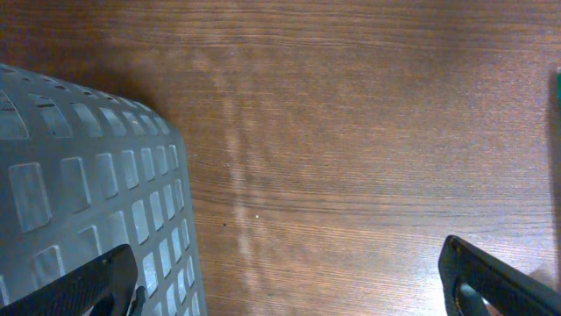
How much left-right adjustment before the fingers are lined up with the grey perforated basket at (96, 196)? About 9.6 centimeters to the left.
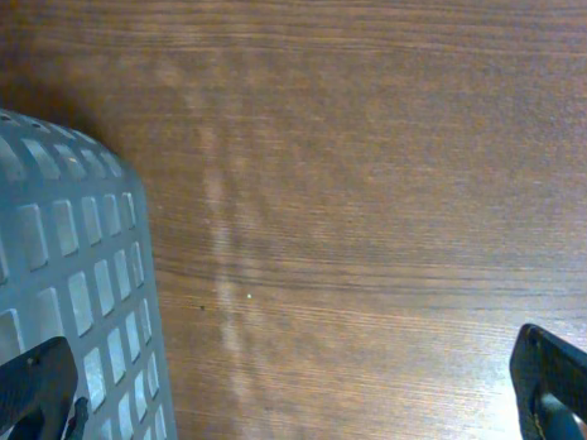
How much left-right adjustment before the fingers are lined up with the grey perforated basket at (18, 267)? About 9.6 centimeters to the left.
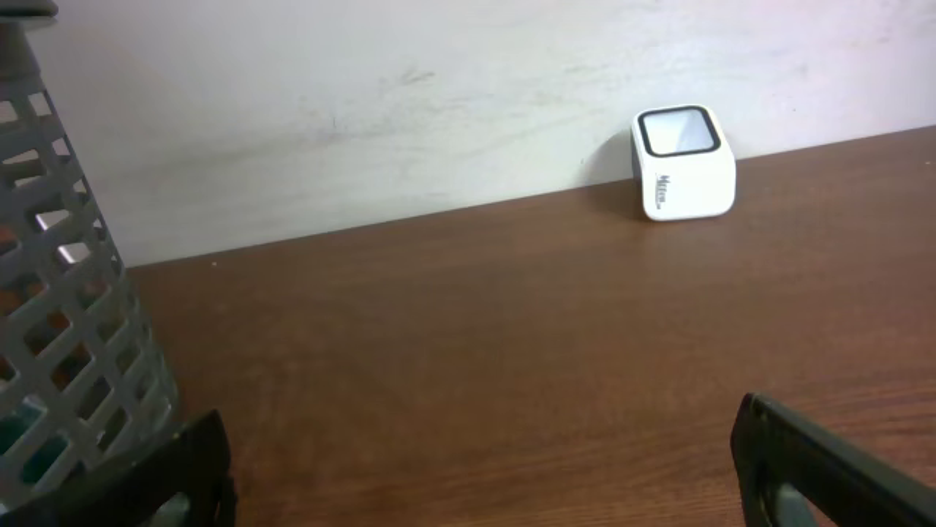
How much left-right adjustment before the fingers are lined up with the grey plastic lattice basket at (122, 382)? About 21.3 centimeters to the left.
